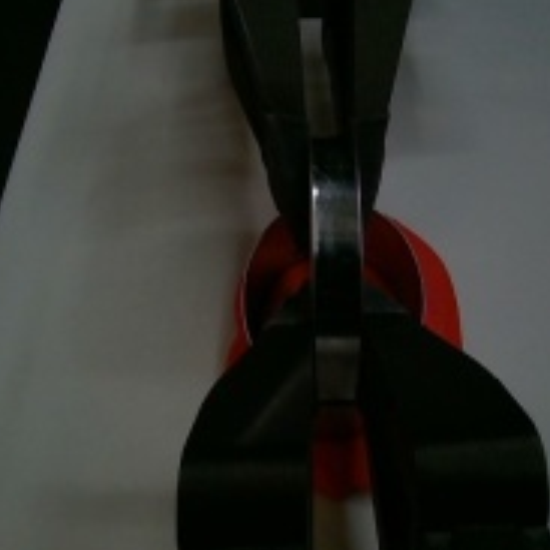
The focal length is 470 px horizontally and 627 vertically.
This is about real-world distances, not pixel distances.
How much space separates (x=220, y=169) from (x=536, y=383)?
0.136m

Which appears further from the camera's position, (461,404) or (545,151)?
(545,151)

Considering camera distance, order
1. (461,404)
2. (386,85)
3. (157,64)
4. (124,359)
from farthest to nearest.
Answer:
(157,64) > (124,359) > (386,85) > (461,404)

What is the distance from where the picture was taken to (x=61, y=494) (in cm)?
15.8

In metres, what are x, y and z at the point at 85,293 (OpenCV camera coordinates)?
(-0.071, 0.005, 0.183)

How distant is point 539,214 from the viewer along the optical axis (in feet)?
0.594

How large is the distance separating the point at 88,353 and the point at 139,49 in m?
0.114

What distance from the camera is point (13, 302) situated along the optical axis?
7.23 inches

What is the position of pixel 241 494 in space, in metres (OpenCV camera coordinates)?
(-0.005, 0.025, 0.071)

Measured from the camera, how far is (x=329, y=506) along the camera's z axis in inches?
5.88

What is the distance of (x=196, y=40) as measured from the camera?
0.743ft

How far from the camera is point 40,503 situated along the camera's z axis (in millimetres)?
157

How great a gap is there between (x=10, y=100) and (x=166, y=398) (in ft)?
0.442

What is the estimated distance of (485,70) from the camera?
0.685 feet

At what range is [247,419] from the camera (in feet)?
0.268

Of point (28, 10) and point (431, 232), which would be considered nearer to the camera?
point (431, 232)

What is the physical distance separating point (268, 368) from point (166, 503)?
78 mm

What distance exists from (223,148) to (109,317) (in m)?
0.070

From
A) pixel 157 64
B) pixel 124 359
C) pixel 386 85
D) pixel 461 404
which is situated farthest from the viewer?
pixel 157 64

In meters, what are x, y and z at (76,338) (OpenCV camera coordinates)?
(-0.072, 0.017, 0.176)

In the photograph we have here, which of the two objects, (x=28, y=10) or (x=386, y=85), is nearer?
(x=386, y=85)

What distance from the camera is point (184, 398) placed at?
0.166 meters
